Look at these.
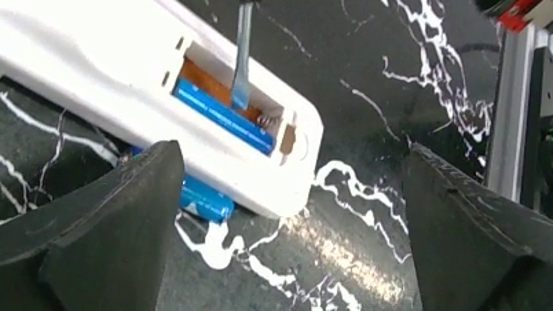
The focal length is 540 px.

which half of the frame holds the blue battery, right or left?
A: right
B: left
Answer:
B
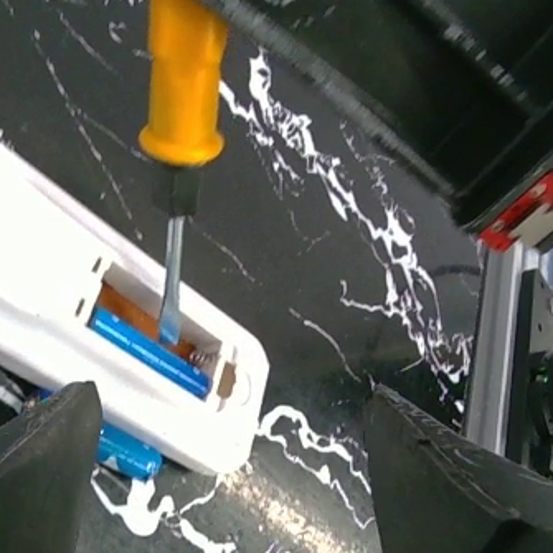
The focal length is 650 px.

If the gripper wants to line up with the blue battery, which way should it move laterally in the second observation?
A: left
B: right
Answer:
A
